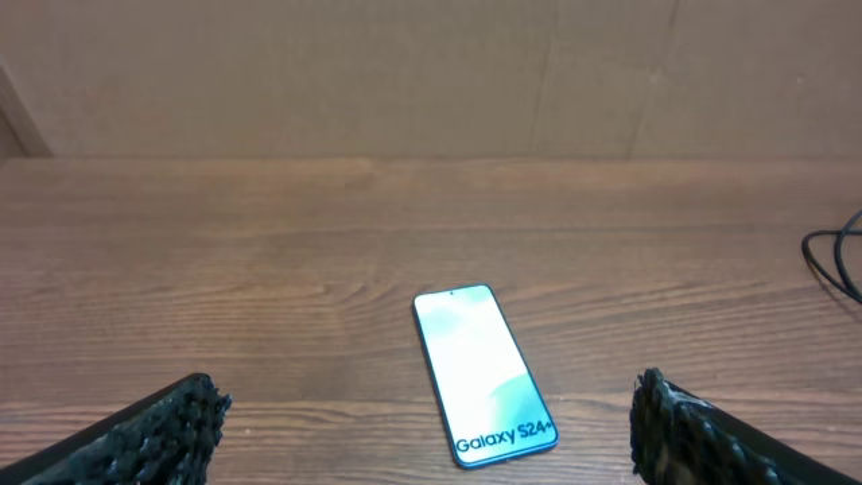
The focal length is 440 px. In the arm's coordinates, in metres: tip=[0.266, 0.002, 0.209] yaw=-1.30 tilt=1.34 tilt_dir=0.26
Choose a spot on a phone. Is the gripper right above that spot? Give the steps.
Phone: pixel (482, 373)
Spot straight below the gripper: below the image
Gap right in the image ≈ 0.047 m
Gap up in the image ≈ 0.146 m
Image right, in the arm's axes = (cos(yaw), sin(yaw)) = (cos(-1.30), sin(-1.30)) = (0.267, -0.964)
Image up, in the arm's axes = (-sin(yaw), cos(yaw)) = (0.964, 0.267)
Move = gap right × image right + gap up × image up = 0.047 × (0.267, -0.964) + 0.146 × (0.964, 0.267) = (0.153, -0.006) m
New position = tip + move = (0.266, 0.002) + (0.153, -0.006) = (0.419, -0.004) m
Distance to move = √(0.153² + (-0.006)²) = 0.153 m
Lined up (within 0.02 m)? 0.153 ≥ 0.02, so no
